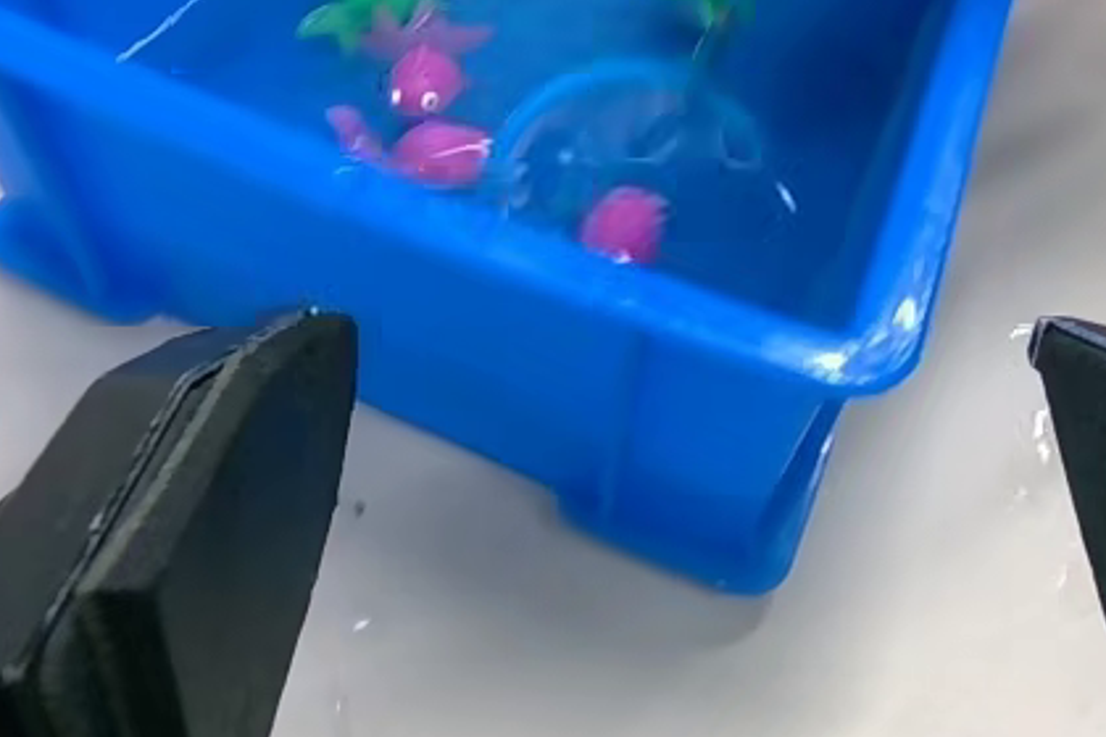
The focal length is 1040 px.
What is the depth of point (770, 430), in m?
0.16
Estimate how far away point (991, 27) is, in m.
0.20
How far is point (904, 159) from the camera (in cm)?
17.5
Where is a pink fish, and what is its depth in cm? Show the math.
Pixel: (628, 219)
Endpoints: (591, 213), (661, 236)
Span in the image = √((661 − 591)² + (236 − 213)²) = 74 px
Physical span ≈ 1.6 cm
Depth = focal length × physical span / span in the image = 1040 × 1.6 / 74 = 22.5 cm
